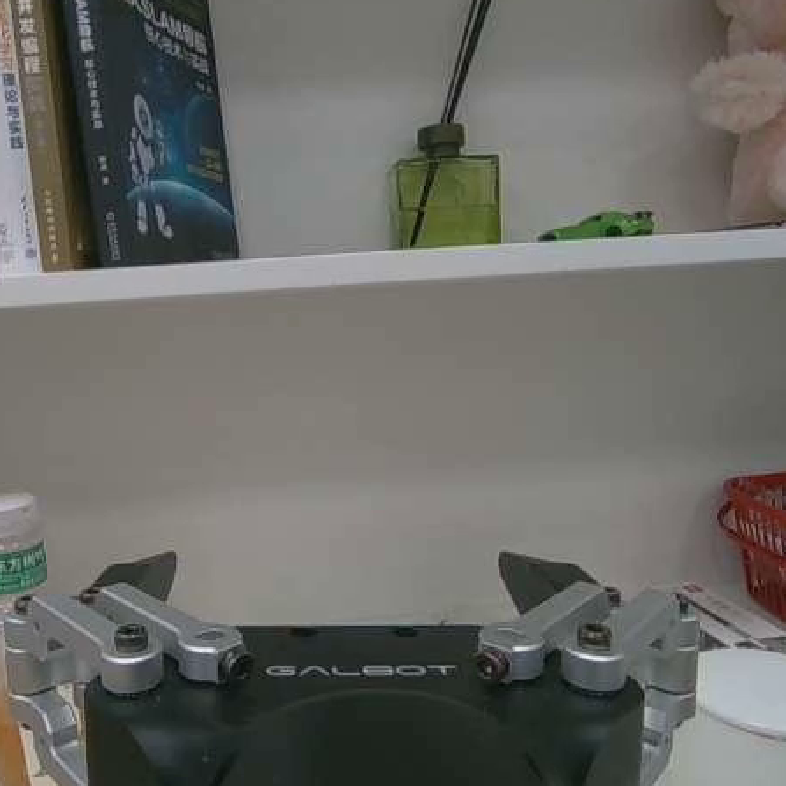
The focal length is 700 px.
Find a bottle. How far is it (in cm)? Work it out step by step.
Location: (459, 185)
Opposite edges: (393, 187), (499, 183)
Span in the image = sqrt((499 - 393)^2 + (187 - 183)^2) = 106 px
True span ≈ 9.2 cm
Depth = focal length * true span / span in the image = 700 * 9.2 / 106 = 60.8 cm
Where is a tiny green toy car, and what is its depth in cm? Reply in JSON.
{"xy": [604, 225], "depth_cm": 43.2}
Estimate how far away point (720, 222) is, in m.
0.616
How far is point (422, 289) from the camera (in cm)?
58.3
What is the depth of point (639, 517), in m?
0.700
